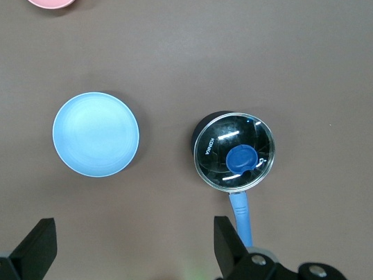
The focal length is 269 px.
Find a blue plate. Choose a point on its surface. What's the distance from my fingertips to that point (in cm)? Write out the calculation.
Where the fingertips would meet: at (135, 222), depth: about 16.4 cm
Blue plate: at (96, 135), depth: about 63.9 cm
Ahead = object depth - fingertip depth = 63.9 - 16.4 = 47.5 cm
Right of the fingertips: about -12.3 cm
Down from the fingertips: about -3.3 cm
Distance = sqrt(ahead^2 + right^2 + down^2) = sqrt(47.5^2 + (-12.3)^2 + (-3.3)^2) = 49.2 cm
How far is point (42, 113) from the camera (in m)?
0.633
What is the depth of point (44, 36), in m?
0.600
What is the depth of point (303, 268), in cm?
9.9
